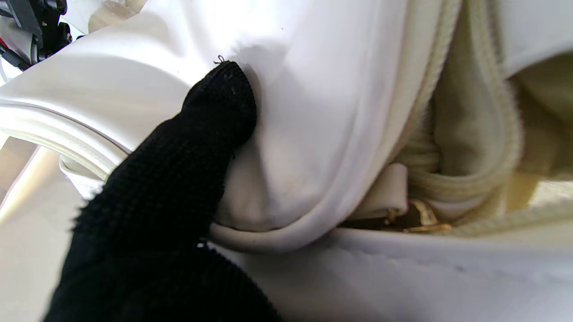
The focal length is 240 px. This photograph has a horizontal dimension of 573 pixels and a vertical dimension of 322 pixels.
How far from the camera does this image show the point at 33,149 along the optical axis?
0.831m

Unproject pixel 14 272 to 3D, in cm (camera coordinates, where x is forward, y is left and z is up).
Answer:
(63.8, 71.2, -27.7)

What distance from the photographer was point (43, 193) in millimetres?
729

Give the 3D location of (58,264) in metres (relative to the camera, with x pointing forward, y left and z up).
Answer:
(0.601, 0.553, -0.237)

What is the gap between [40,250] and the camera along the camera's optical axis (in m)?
0.642

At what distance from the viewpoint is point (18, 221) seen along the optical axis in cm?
71.7

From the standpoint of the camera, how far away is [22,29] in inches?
8.03

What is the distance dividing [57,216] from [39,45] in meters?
0.660

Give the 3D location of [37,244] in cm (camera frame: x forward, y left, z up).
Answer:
(65.5, 66.2, -20.5)

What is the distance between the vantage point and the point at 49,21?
8.17 inches

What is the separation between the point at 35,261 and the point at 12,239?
15.1 centimetres

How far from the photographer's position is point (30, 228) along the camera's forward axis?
2.257 ft

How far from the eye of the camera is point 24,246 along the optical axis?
26.27 inches

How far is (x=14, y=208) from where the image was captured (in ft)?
2.462
